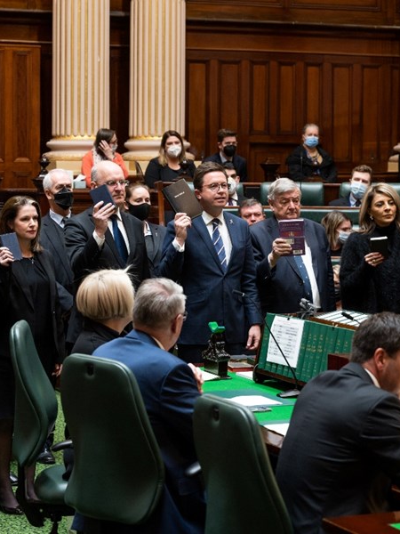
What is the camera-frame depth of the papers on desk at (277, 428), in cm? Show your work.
Edge pixels: (263, 426), (289, 425)
Real size across the line of sight ≈ 8.0 cm
Size in pixels = sqrt((289 - 263)^2 + (426 - 425)^2) = 26 px
Focal length ≈ 1090 px
Distance = focal length * real size / size in pixels = 1090 * 8.0 / 26 = 335.4 cm
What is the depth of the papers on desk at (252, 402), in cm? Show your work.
Edge pixels: (231, 401), (279, 401)
Real size across the line of sight ≈ 17.2 cm
Size in pixels = 279 - 231 = 48 px
Distance = focal length * real size / size in pixels = 1090 * 17.2 / 48 = 390.6 cm
